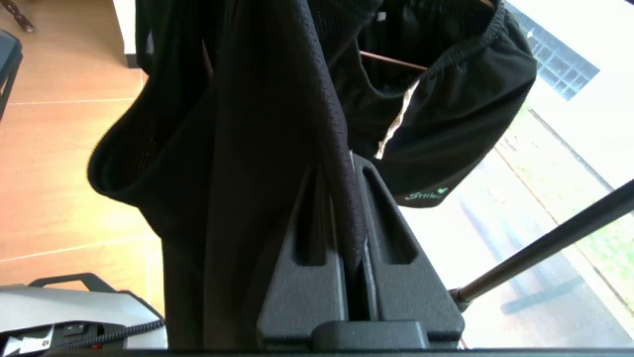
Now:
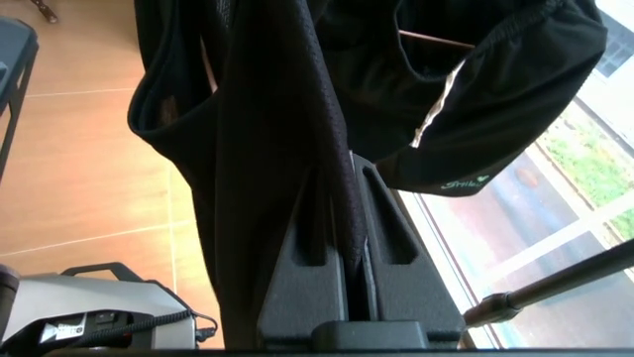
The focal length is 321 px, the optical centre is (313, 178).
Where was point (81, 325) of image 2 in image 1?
[48, 338]
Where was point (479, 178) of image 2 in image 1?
[440, 190]
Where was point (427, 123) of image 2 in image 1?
[389, 136]
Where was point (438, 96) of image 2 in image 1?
[397, 112]
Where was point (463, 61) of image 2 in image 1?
[417, 81]
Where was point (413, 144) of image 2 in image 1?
[377, 156]
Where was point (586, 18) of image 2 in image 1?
[519, 50]
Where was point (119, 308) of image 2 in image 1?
[89, 319]
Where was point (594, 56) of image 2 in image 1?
[527, 82]
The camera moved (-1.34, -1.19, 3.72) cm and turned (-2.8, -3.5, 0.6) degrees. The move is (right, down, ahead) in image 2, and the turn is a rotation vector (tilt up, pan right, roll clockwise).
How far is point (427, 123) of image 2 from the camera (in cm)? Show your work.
In image 1: (389, 136)
Lens distortion: small
Without the rotation = (389, 136) rotated by (2.8, 3.5, -0.6) degrees = (410, 118)
Disparity in x = 410 - 427 = -17 px
Pixels from centre = 410 - 313 = 97 px
Depth = (focal length × move right - pixels from centre × move ahead) / disparity = (321 × (-1.34) - 97 × 3.72) / (-17) = (-430.14 - 360.84) / (-17) = -790.98 / (-17) = 46.5 cm
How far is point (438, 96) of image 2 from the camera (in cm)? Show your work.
In image 1: (397, 112)
Lens distortion: small
Without the rotation = (397, 112) rotated by (2.8, 3.5, -0.6) degrees = (419, 93)
Disparity in x = 419 - 438 = -19 px
Pixels from centre = 419 - 313 = 106 px
Depth = (focal length × move right - pixels from centre × move ahead) / disparity = (321 × (-1.34) - 106 × 3.72) / (-19) = (-430.14 - 394.32) / (-19) = -824.46 / (-19) = 43.4 cm
